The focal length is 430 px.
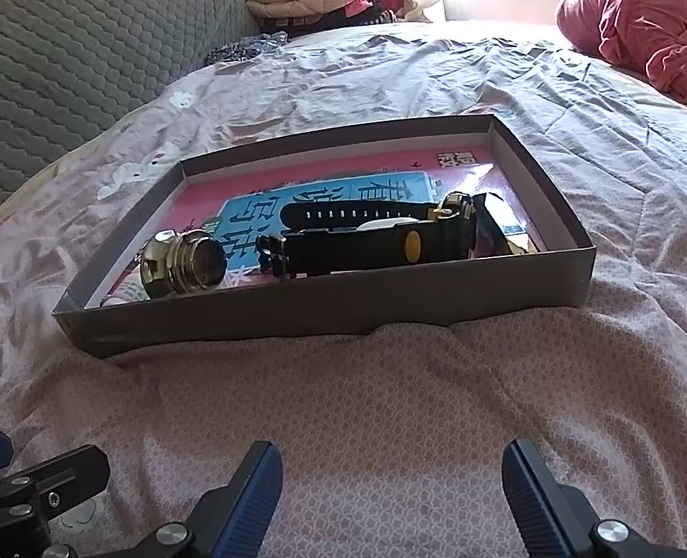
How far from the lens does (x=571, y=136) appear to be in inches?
14.83

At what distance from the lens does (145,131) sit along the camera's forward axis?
2.079 ft

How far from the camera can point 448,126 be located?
1.184 feet

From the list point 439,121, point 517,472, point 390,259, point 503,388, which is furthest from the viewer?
point 439,121

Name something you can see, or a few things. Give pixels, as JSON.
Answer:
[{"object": "black ribbed strap", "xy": [358, 212]}]

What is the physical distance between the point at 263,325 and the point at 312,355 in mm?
29

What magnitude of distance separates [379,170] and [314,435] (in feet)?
0.789

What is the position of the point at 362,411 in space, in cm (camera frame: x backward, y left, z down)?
(-17.5, -0.7, 5.6)

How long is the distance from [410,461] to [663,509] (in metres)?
0.100

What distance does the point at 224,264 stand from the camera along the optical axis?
229 mm

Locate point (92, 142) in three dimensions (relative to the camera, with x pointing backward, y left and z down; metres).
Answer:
(-0.806, 0.568, -0.322)

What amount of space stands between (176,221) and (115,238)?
6.3 cm

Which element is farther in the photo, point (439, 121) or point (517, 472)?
point (439, 121)

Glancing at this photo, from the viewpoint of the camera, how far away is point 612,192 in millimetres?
283

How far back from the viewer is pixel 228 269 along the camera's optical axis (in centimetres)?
26.8

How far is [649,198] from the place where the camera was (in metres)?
0.264

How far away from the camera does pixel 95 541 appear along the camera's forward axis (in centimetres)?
13.9

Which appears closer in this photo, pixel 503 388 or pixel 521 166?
pixel 503 388
